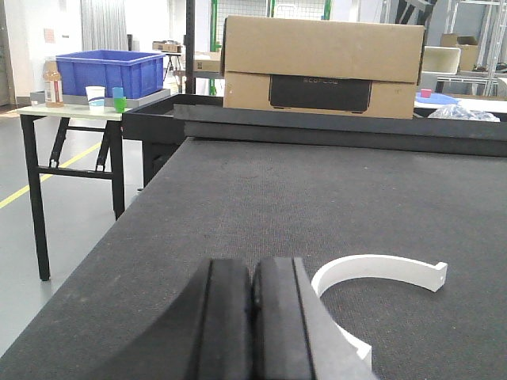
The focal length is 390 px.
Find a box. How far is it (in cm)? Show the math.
Location: (317, 63)
Edge pixels: (222, 61), (420, 72)
Apparent size = √((420 - 222)² + (72 - 61)²) = 198 px
Real size ≈ 47.2 cm
Distance = focal length × real size / apparent size = 390 × 47.2 / 198 = 93.0 cm
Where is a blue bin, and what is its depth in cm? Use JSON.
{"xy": [111, 71], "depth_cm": 150.8}
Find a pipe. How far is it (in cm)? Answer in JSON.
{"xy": [380, 266], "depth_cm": 42.4}
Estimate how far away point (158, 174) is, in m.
0.728
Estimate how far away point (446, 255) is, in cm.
48.2
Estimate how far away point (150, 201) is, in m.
0.603
